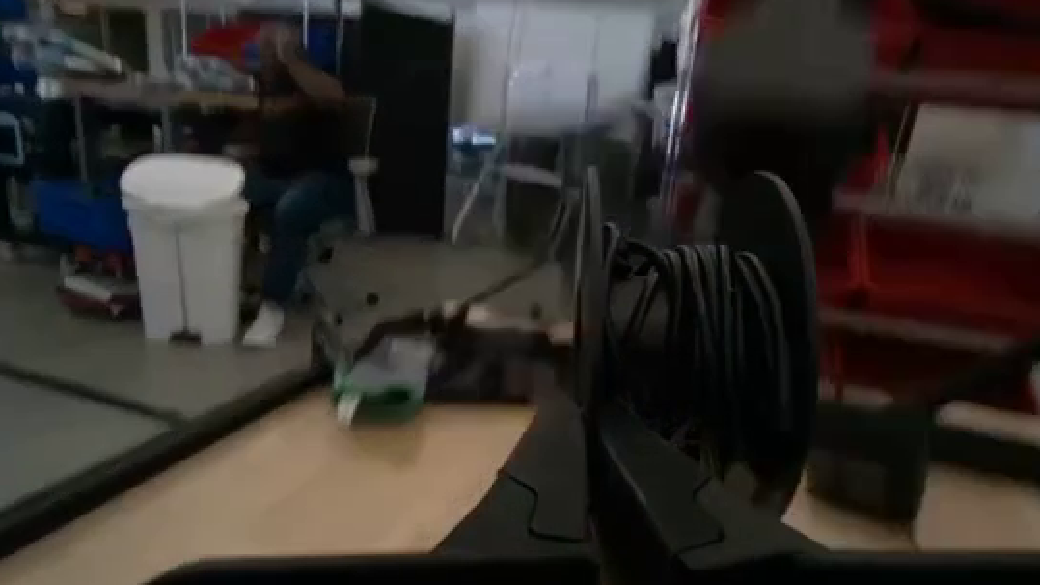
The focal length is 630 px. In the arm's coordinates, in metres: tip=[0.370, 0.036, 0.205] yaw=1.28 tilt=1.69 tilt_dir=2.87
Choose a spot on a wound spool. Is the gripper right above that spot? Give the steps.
Wound spool: at (703, 344)
Going straight down, the gripper lands at: (600, 428)
Error right in the picture ≈ 0.019 m
Error up in the picture ≈ 0.013 m
Picture right, in the arm's axes = (cos(yaw), sin(yaw)) = (cos(1.28), sin(1.28)) = (0.287, 0.958)
Picture up, in the arm's axes = (-sin(yaw), cos(yaw)) = (-0.958, 0.287)
Move = error right * picture right + error up * picture up = 0.019 * (0.287, 0.958) + 0.013 * (-0.958, 0.287) = (-0.007, 0.022) m
Target = tip + move = (0.370, 0.036) + (-0.007, 0.022) = (0.363, 0.058) m
Length of the move = sqrt((-0.007)^2 + 0.022^2) = 0.023 m
Lined up (within 0.02 m)? 0.023 >= 0.02, so no
